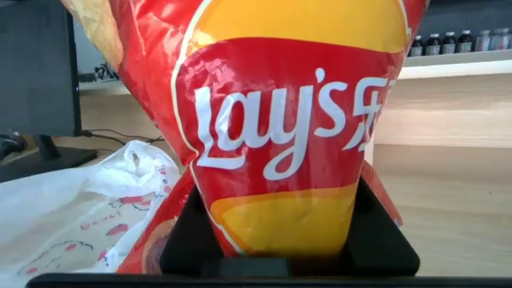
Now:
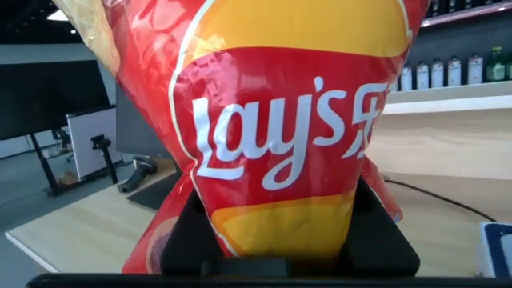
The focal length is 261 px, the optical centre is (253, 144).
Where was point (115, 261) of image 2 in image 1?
out of view
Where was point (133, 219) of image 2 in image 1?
out of view
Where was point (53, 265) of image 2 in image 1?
out of view
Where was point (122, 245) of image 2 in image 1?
out of view
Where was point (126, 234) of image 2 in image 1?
out of view
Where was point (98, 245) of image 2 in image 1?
out of view
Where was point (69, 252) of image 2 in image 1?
out of view
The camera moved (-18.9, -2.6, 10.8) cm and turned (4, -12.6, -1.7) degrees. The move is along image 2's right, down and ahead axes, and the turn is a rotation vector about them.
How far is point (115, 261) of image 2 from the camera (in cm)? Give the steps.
In image 1: out of view, so can't triangulate
Estimated depth: about 42.4 cm
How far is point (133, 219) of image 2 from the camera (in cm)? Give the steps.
In image 1: out of view, so can't triangulate
Estimated depth: about 55.5 cm
